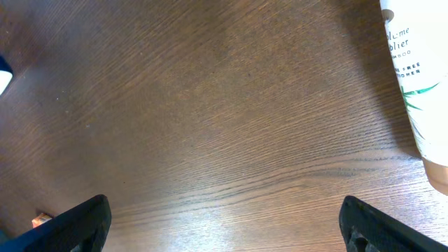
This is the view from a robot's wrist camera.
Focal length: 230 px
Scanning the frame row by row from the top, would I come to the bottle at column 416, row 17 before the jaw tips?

Yes.

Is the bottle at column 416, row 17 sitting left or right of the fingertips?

It's right for the bottle at column 416, row 17.

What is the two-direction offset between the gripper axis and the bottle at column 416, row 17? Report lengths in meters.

It's 0.103 m right and 0.073 m up in the gripper's frame.

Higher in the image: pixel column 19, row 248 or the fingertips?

The fingertips are higher in the image.

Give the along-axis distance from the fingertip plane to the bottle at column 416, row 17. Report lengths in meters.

The bottle at column 416, row 17: 0.062 m.

